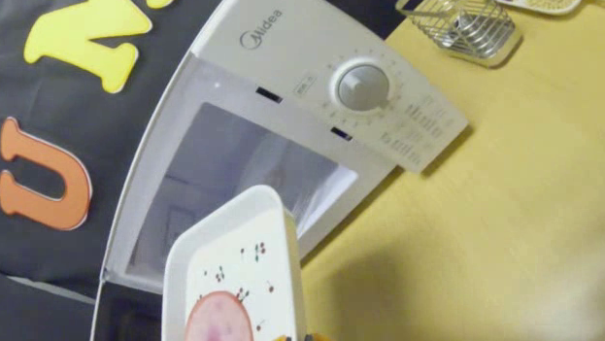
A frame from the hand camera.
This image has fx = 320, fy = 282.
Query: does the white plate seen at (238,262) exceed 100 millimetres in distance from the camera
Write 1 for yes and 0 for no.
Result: 1
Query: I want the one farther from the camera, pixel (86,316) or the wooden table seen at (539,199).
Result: Pixel (86,316), it's more distant.
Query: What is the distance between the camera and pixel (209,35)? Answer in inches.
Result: It's roughly 6.8 inches from the lens.
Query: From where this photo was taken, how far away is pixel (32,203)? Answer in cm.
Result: It's roughly 53.5 centimetres from the lens.
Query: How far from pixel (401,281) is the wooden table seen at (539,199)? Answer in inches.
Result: 6.0 inches or so.
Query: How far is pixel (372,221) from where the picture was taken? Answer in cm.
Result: Roughly 33.3 centimetres.
